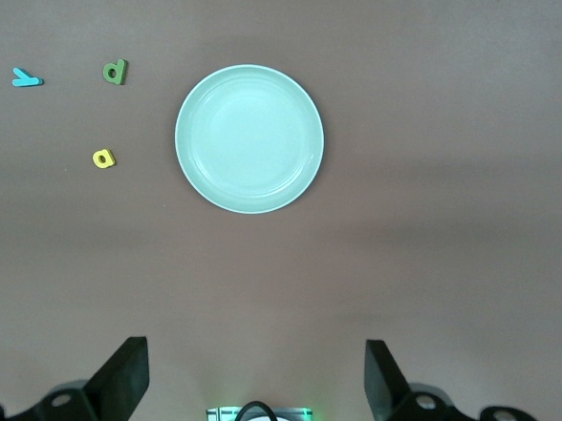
**From where this photo was taken, how far away is point column 260, row 326?**
Maybe 624 mm.

**From where this photo was taken, how far away is point column 86, row 407?**
I'd say 106 mm.

**Is it point column 366, row 221 or point column 409, row 13 that's closer to the camera?**
Closer: point column 409, row 13

**Is point column 250, row 94 more distant from the camera than 1000 mm?**
no

**Distance from point column 260, row 326 to point column 86, row 407?**
I'd say 538 mm.

**What distance is point column 345, row 343 from the camera at?**
Somewhere near 636 mm.

**What's the spatial distance between point column 409, row 13 and point column 250, row 94?**
About 226 mm, straight-line.

**Determine the distance from point column 345, row 343 to point column 366, row 221.**
Best guess: 228 mm.

